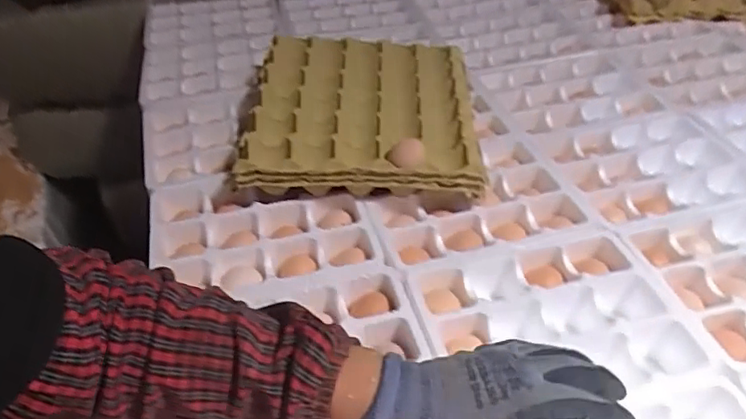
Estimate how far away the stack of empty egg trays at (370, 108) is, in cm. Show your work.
Edges: (231, 168), (487, 174)
Actual span: about 34.3 cm
Apparent span = sqrt((487 - 231)^2 + (174 - 168)^2) = 256 px
Focal length: about 560 px
Distance from the camera = focal length * actual span / apparent span = 560 * 34.3 / 256 = 75.0 cm
